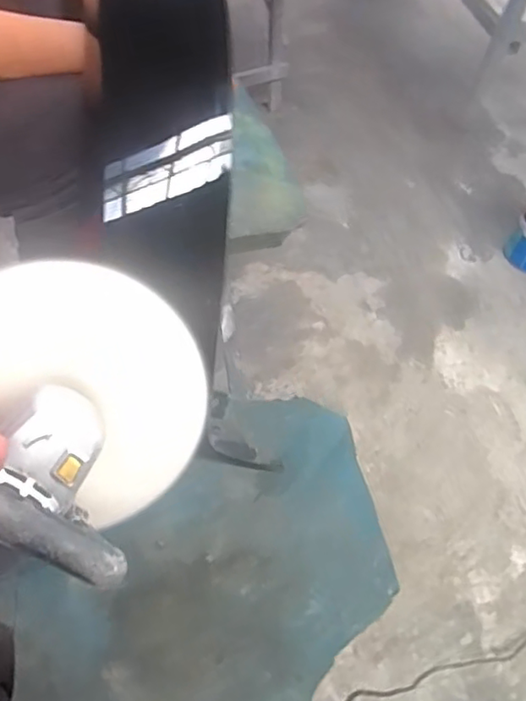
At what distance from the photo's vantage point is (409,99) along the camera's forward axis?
2174 millimetres

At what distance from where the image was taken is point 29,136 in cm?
60.3

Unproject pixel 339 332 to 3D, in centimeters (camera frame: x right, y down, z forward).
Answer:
(20.6, -5.3, 161.3)

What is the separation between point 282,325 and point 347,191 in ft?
1.95

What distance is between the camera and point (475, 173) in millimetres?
1930

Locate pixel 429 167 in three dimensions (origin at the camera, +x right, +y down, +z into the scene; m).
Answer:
(0.557, -0.619, 1.962)

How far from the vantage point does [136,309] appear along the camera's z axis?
0.51 m

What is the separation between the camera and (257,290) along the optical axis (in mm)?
1690

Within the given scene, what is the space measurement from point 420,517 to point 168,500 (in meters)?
0.74

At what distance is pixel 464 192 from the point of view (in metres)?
1.89

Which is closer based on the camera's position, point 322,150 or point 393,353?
point 393,353

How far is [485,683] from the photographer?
3.768 feet

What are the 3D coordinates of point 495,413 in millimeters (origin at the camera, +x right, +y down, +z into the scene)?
(564, 148, 1479)

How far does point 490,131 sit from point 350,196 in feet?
1.86

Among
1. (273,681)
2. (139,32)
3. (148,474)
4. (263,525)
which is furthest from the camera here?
(263,525)

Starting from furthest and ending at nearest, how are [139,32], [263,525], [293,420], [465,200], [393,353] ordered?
[465,200] → [393,353] → [293,420] → [263,525] → [139,32]

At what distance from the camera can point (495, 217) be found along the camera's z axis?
182.0 centimetres

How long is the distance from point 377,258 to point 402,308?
205 mm

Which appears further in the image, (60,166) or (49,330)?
(60,166)

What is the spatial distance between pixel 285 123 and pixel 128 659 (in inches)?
72.57

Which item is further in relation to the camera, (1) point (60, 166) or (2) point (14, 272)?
(1) point (60, 166)

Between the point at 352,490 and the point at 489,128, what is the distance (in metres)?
1.67

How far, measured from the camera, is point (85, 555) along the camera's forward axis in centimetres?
40.3
